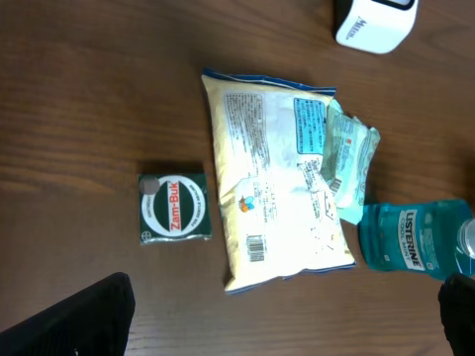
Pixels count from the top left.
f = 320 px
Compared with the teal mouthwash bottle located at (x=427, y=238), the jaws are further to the left in the image.
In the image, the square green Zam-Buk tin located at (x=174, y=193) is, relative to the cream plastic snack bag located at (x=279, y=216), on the left.
